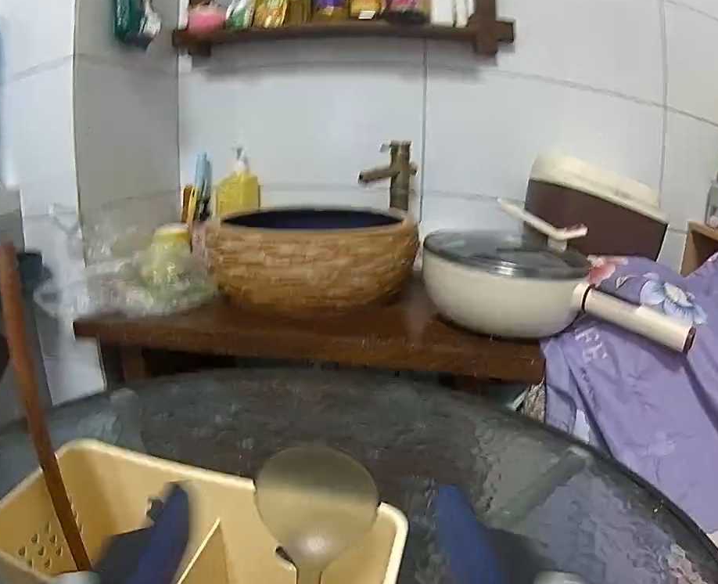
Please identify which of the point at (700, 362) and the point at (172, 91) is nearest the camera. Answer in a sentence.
Of the point at (700, 362) and the point at (172, 91), the one in front from the camera's view is the point at (700, 362).

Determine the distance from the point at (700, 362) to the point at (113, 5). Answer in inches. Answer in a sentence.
Taking depth into account, the point at (700, 362) and the point at (113, 5) are 46.9 inches apart.

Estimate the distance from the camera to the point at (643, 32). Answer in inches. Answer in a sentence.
The distance from the camera to the point at (643, 32) is 35.4 inches.

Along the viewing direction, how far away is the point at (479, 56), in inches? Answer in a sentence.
The range from the camera to the point at (479, 56) is 38.8 inches.

